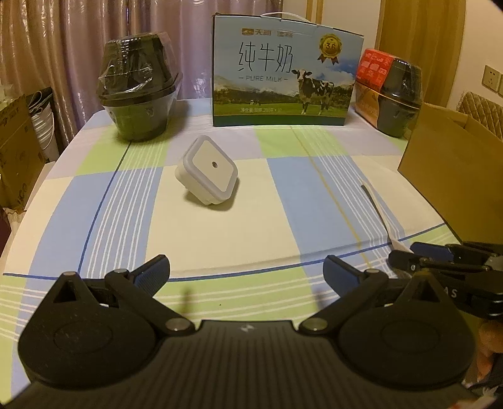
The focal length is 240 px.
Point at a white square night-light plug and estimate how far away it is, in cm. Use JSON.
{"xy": [205, 169], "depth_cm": 23.2}
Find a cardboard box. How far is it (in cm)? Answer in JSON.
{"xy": [432, 166], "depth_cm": 26.6}
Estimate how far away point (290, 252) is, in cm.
21.8
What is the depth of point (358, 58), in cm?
34.7
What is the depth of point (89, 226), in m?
0.218
